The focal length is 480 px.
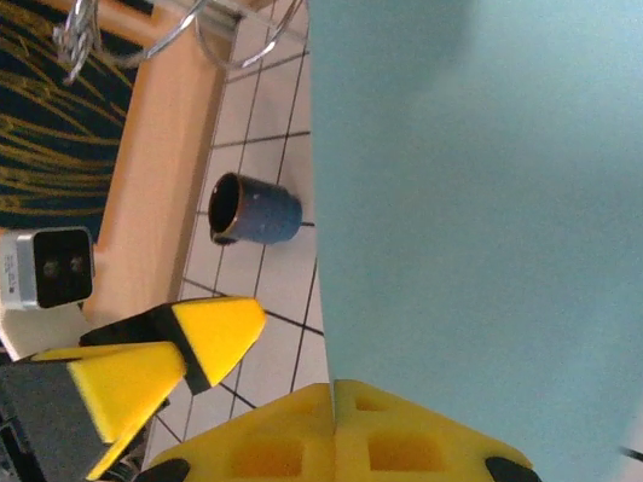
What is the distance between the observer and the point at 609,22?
26.0 centimetres

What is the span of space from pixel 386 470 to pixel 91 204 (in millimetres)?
711

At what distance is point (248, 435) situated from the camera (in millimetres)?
71

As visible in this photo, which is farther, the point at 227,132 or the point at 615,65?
the point at 227,132

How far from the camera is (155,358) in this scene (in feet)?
0.635

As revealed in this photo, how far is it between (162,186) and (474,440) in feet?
2.420

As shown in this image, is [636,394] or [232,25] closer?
[636,394]

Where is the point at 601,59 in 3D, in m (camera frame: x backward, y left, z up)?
(-0.261, -0.155, 0.101)

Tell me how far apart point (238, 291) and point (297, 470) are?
512 millimetres

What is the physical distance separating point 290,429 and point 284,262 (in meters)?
0.439

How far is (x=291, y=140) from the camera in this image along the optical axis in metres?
0.541

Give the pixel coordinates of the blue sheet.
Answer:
(493, 179)

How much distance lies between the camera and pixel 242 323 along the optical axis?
0.295 meters

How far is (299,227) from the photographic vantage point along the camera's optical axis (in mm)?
501

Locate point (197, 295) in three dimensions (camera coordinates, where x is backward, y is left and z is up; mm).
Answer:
(-660, 171, -75)

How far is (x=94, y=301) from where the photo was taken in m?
0.701

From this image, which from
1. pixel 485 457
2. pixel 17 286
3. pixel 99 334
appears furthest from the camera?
pixel 99 334

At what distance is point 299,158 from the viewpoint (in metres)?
0.523
